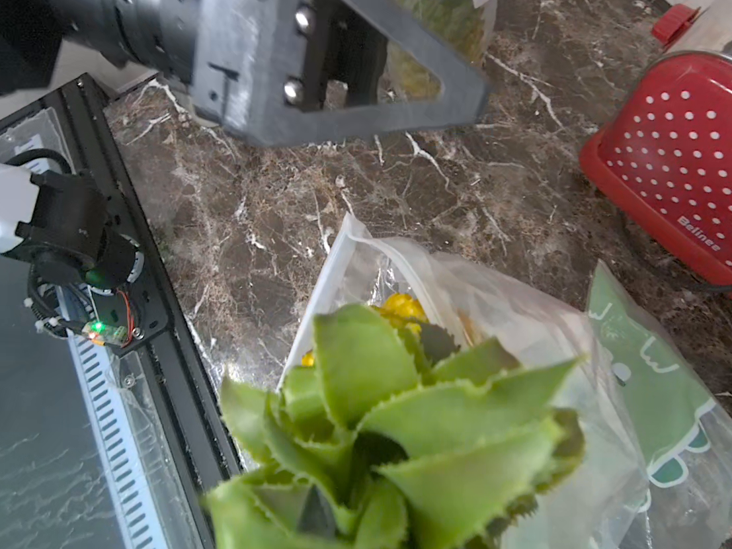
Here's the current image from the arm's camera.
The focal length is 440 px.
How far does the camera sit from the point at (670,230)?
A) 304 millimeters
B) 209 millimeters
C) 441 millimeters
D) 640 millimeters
C
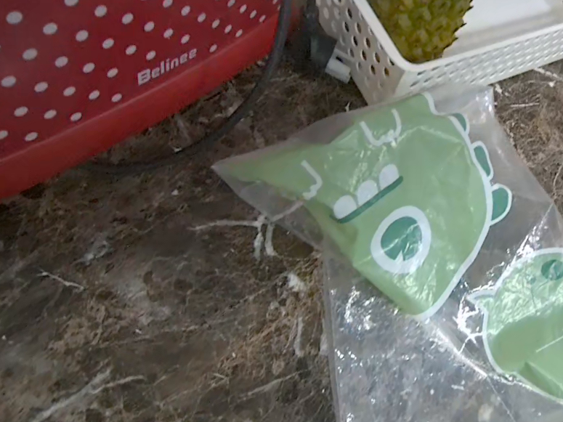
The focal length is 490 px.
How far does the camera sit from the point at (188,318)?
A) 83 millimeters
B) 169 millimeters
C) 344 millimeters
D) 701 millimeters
C
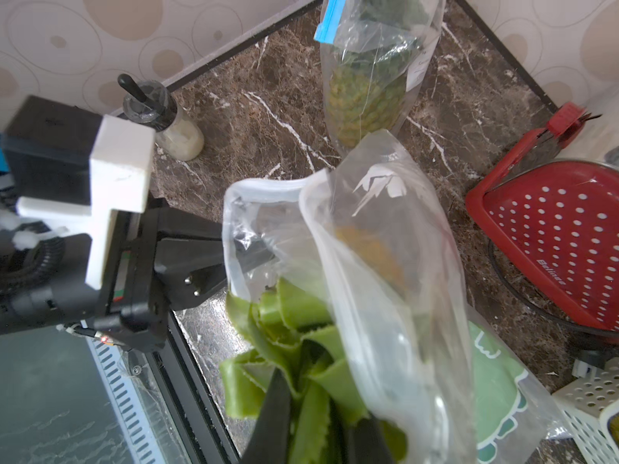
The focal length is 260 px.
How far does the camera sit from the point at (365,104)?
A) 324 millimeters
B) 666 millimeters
A
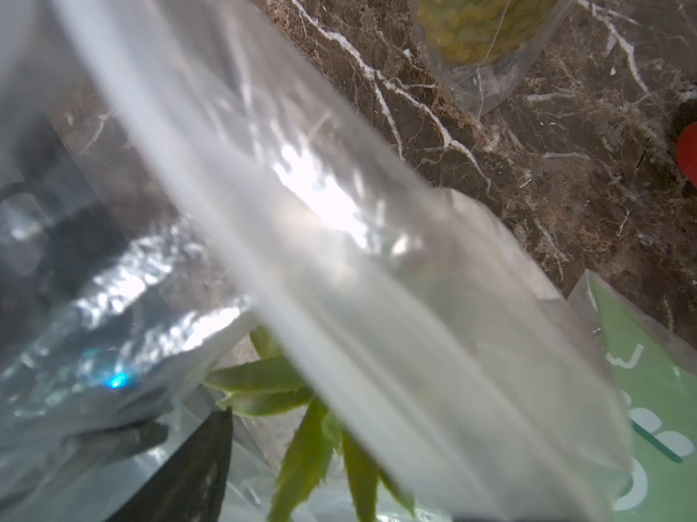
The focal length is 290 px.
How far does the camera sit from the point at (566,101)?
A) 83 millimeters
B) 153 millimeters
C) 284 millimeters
C
